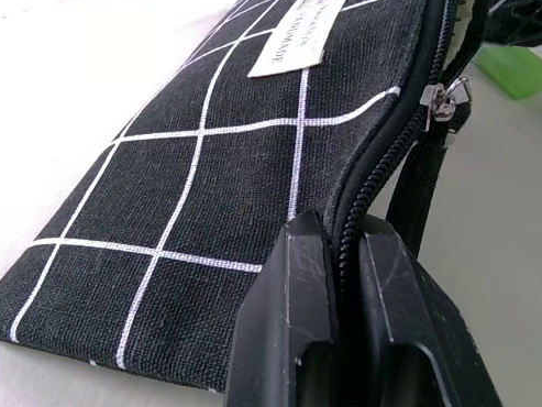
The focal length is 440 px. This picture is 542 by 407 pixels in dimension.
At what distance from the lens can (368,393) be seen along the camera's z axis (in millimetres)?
64

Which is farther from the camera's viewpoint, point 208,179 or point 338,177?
point 208,179

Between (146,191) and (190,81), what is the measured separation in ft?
0.17

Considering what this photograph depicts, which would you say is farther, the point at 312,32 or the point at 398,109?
the point at 312,32

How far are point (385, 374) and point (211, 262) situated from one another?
61 mm

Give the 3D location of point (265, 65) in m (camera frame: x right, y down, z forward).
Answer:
(-0.002, -0.046, 0.144)

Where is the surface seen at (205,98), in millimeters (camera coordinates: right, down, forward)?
(-22, -36, 150)

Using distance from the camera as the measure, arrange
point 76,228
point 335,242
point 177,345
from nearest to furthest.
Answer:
1. point 335,242
2. point 177,345
3. point 76,228

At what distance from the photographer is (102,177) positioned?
0.487 ft

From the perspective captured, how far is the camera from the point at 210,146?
0.446ft

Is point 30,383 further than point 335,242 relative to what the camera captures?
Yes

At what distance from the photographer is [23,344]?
0.12 metres

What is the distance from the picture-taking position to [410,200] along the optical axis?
12.1 centimetres

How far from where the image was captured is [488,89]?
0.23 metres

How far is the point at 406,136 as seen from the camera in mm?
93

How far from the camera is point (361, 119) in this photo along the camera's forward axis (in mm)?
106

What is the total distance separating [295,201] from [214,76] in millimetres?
72

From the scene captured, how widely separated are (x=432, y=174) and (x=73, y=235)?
0.11 meters

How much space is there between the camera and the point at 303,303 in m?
0.06

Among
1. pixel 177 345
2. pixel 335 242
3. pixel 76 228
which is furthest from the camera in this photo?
pixel 76 228

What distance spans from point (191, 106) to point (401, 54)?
0.07 meters

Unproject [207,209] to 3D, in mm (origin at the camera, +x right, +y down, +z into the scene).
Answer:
(-18, 2, 122)

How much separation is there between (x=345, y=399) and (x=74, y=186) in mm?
125
